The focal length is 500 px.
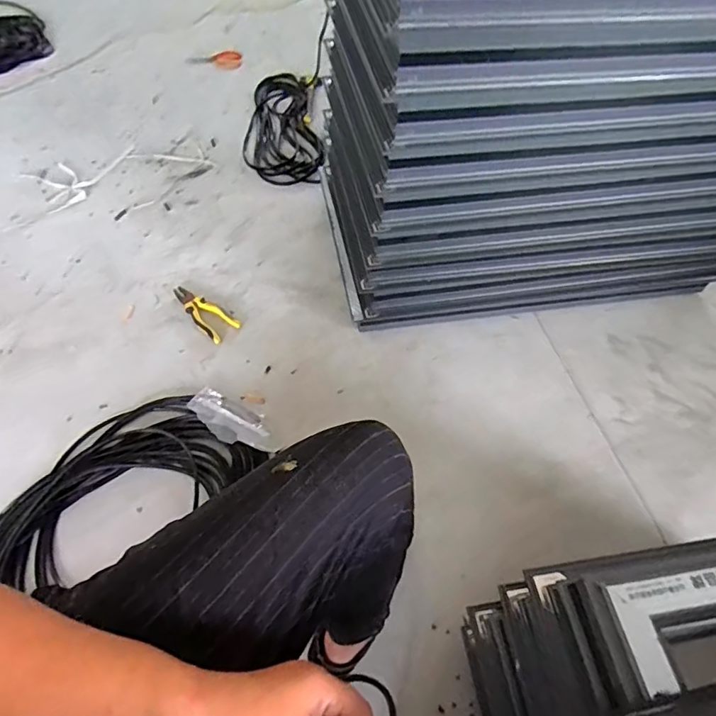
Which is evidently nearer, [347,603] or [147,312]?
[347,603]

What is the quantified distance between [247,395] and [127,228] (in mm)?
581

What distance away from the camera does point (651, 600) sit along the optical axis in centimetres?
41.2

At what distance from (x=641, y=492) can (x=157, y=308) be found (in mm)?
1061

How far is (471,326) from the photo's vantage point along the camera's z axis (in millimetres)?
1143

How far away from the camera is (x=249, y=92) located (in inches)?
64.49

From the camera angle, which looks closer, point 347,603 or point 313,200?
point 347,603

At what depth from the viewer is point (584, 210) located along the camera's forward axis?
3.230 feet

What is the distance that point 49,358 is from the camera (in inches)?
41.41

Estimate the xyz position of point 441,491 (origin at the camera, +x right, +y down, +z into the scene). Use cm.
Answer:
(15.4, 24.7, 93.3)

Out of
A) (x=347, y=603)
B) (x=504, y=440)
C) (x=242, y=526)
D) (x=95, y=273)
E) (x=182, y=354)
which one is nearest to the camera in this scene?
(x=242, y=526)

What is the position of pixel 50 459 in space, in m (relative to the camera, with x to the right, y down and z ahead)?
(-0.565, 0.187, 0.927)

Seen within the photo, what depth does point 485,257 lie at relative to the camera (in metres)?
1.030

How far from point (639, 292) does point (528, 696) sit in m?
0.993

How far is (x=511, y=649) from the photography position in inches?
21.29

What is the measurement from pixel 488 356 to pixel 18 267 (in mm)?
1094

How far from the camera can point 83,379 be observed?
1.027 metres

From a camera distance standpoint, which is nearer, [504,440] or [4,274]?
[504,440]

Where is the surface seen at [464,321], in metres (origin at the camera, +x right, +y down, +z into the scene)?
(0.243, -0.083, 1.151)

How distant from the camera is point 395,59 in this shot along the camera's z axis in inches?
26.21

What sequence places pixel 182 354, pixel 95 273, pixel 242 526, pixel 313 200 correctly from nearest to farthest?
pixel 242 526, pixel 182 354, pixel 95 273, pixel 313 200

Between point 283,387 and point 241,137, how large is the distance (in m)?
0.865

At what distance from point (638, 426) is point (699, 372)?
7.96 inches
